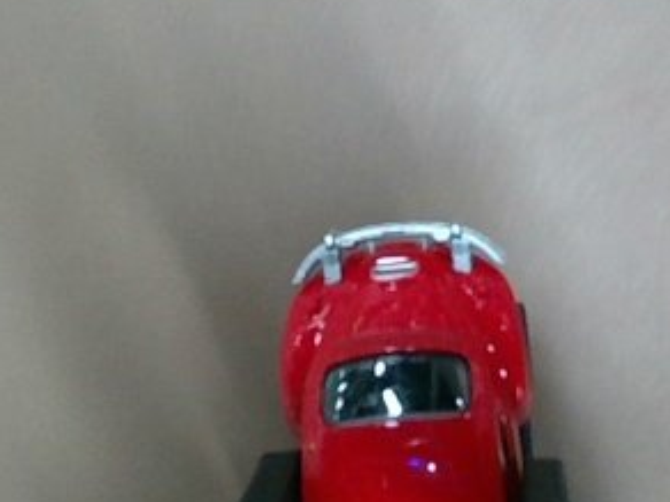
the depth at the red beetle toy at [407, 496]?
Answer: 0.145 m
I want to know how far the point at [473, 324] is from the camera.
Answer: 0.157 m
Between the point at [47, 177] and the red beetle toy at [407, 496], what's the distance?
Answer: 0.123 m
